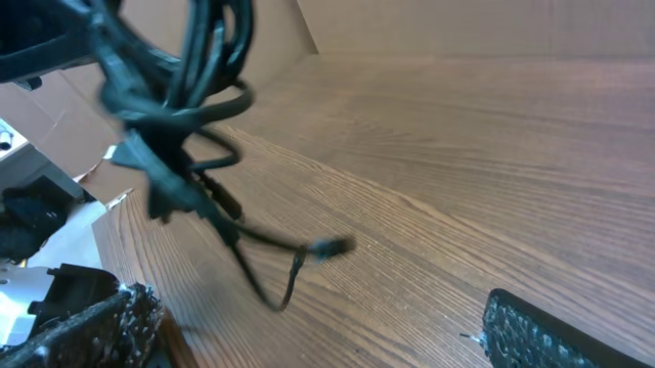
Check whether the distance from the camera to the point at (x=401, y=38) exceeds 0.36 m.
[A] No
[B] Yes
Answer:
[B]
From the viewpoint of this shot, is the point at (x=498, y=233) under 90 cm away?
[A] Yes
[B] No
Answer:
[A]
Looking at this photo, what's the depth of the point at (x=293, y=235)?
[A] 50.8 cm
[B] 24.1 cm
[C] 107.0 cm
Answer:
[A]
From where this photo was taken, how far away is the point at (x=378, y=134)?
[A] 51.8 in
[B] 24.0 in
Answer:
[B]
